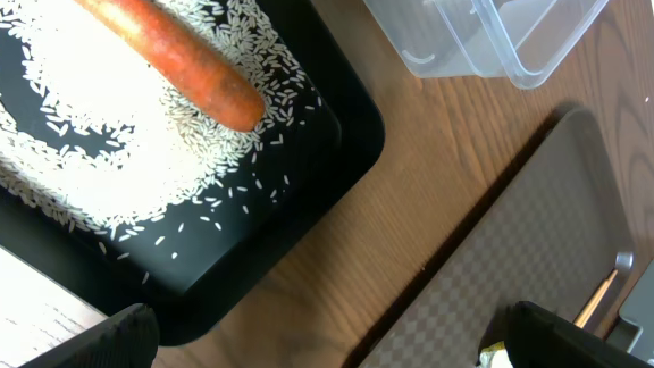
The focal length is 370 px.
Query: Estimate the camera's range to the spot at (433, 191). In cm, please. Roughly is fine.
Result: Looks like 32 cm.
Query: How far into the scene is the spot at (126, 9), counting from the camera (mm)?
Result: 178 mm from the camera.
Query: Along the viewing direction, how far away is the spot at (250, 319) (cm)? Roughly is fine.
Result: Around 26 cm.
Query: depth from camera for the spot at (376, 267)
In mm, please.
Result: It's 304 mm away.
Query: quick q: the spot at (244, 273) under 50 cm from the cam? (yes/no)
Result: yes
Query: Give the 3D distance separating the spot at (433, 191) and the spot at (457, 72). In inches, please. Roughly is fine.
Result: They're about 4 in apart.
